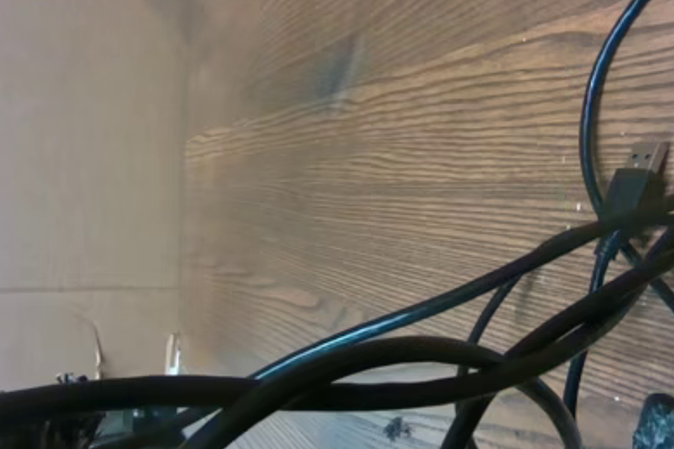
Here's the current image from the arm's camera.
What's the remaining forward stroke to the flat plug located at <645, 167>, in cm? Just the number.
13.6

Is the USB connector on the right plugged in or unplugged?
Unplugged

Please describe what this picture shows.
Several dark cables cross in front of and over a brown surface with a pronounced wood grain, beside a plain beige area on the left.

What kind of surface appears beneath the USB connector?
A brown wood-grain surface

